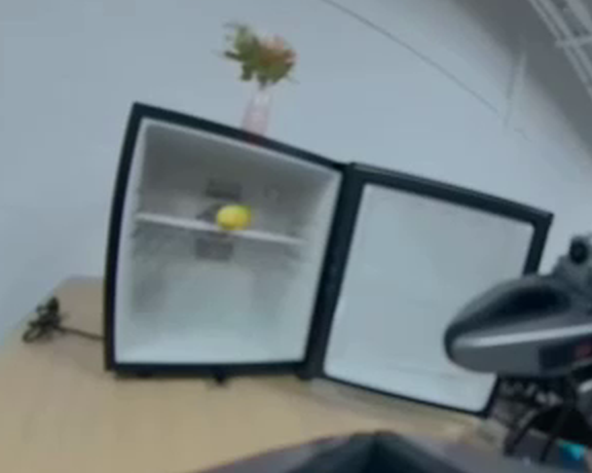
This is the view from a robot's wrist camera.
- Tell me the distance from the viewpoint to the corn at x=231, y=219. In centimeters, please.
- Its depth is about 59.1 cm.
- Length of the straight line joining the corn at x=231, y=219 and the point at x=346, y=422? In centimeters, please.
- They're about 44.2 cm apart.
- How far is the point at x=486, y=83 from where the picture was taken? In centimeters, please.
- The depth is 171.8 cm.
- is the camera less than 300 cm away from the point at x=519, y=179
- yes
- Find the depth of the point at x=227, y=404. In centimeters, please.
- Maybe 53.3 cm.
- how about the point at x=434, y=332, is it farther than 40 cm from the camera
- yes
